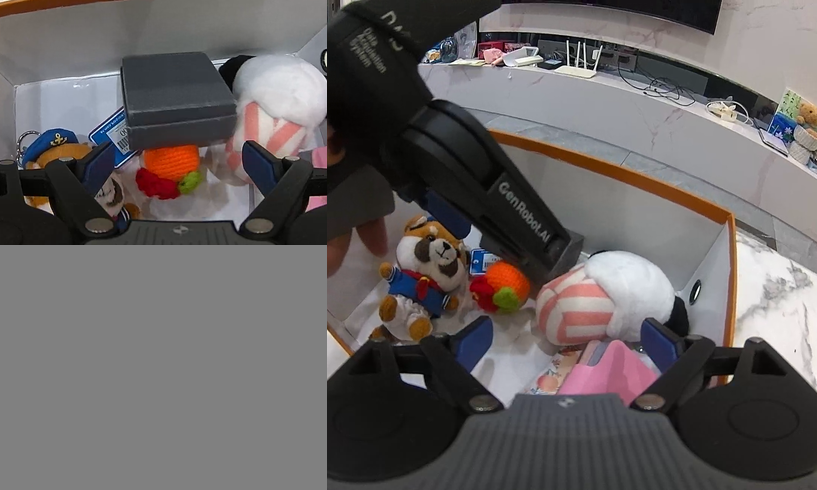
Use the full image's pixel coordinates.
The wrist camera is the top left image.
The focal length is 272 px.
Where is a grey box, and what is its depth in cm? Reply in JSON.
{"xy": [174, 93], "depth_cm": 17.2}
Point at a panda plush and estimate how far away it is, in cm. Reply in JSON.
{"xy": [281, 93], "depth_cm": 17.8}
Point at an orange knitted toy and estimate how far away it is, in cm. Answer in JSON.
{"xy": [172, 159], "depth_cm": 17.6}
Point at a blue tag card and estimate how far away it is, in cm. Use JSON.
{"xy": [113, 133], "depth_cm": 21.1}
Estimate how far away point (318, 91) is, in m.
0.181
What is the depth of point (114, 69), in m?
0.223
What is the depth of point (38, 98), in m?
0.211
